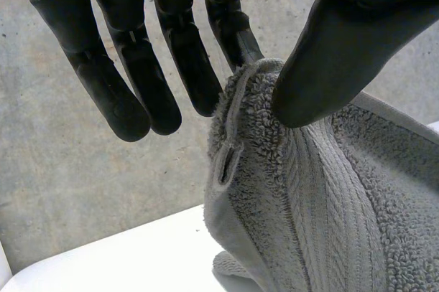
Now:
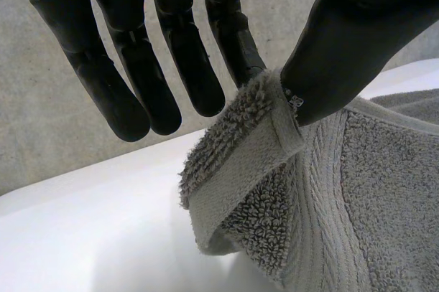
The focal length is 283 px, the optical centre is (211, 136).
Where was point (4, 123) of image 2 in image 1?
[34, 195]
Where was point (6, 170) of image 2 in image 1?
[31, 241]
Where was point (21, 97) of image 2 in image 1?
[52, 170]
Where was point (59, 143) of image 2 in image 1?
[84, 213]
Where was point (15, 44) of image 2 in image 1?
[51, 121]
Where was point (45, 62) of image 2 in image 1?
[76, 136]
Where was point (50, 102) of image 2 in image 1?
[78, 173]
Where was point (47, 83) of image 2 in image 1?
[76, 155]
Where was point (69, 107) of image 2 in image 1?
[96, 177]
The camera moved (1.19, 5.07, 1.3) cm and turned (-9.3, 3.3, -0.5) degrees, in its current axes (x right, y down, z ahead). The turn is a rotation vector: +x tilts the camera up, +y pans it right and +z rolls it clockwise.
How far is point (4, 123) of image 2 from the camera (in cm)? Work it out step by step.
Same point in image 1: (34, 195)
Lens distortion: small
With the camera's turn undone = (34, 195) rotated by (9.3, -3.3, 0.5) degrees = (14, 148)
Disparity in y = 148 − 123 = 25 px
Pixels from centre = 148 − 136 = 12 px
Depth = (focal length × move down − pixels from centre × move ahead) / disparity = (283 × 5.07 − 12 × 1.3) / 25 = (1434.81 − 15.6) / 25 = 1419.21 / 25 = 56.8 cm
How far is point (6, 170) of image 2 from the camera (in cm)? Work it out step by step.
Same point in image 1: (31, 241)
Lens distortion: small
With the camera's turn undone = (31, 241) rotated by (9.3, -3.3, 0.5) degrees = (15, 193)
Disparity in y = 193 − 170 = 23 px
Pixels from centre = 193 − 136 = 57 px
Depth = (focal length × move down − pixels from centre × move ahead) / disparity = (283 × 5.07 − 57 × 1.3) / 23 = (1434.81 − 74.1) / 23 = 1360.71 / 23 = 59.2 cm
